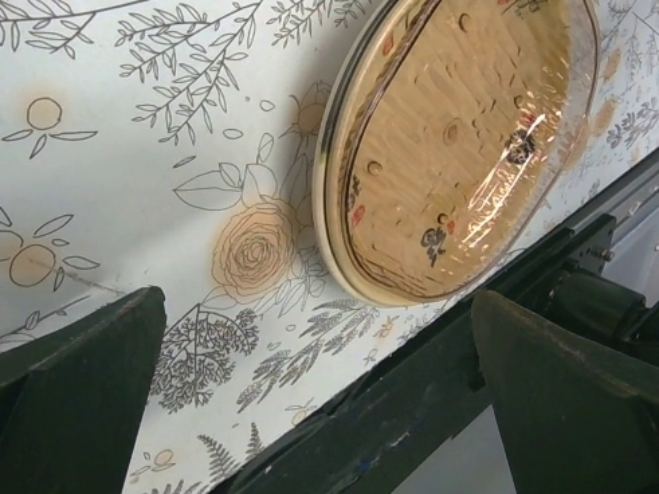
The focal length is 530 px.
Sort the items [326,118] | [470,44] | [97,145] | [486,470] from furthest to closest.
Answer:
[486,470]
[470,44]
[326,118]
[97,145]

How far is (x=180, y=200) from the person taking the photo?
6.57 inches

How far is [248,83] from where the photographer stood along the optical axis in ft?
0.547

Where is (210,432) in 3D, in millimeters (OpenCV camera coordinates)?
(-50, 78, 220)

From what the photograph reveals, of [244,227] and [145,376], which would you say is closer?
[145,376]

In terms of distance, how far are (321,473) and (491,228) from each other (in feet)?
0.548

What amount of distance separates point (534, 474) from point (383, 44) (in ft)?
0.421

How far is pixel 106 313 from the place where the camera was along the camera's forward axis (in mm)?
119

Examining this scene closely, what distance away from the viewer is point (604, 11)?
0.312m

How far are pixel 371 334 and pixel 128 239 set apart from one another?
150 mm

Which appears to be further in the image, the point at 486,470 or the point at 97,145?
the point at 486,470

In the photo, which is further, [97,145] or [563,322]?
[563,322]

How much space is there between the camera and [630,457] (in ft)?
0.248

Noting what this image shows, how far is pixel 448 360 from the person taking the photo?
356 millimetres

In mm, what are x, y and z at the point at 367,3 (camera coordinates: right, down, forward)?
(13, -87, 187)

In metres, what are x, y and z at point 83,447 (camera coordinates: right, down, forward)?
(-0.048, 0.039, 0.101)

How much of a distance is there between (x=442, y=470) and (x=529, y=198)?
266 millimetres

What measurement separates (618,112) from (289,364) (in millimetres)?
315

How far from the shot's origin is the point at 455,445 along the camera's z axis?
16.93 inches

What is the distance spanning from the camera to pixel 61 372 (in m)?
0.092

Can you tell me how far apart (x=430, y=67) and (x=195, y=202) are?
106 mm

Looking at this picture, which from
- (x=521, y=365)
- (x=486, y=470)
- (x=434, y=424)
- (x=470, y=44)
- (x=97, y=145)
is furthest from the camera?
(x=486, y=470)

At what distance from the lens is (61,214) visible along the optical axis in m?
0.143
